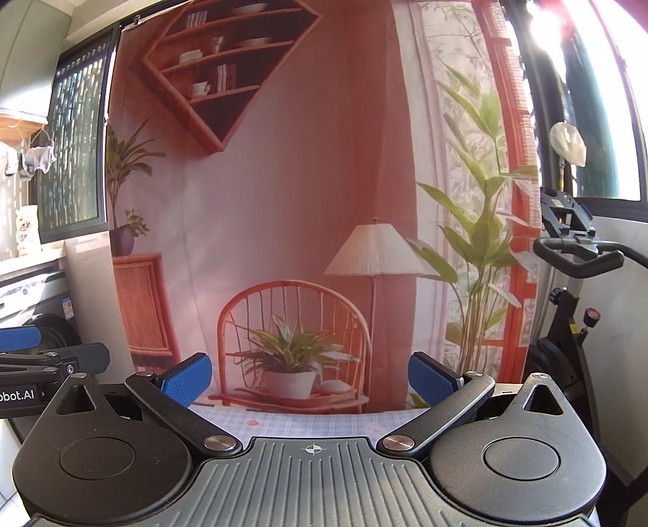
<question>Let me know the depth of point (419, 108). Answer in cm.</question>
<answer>62.3 centimetres.</answer>
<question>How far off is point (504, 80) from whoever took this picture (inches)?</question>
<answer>22.6 inches.</answer>
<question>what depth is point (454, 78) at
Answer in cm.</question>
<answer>59.3 centimetres.</answer>
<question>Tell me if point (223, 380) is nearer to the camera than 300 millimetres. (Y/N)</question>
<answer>N.</answer>
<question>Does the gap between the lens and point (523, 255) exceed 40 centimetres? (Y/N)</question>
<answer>Y.</answer>
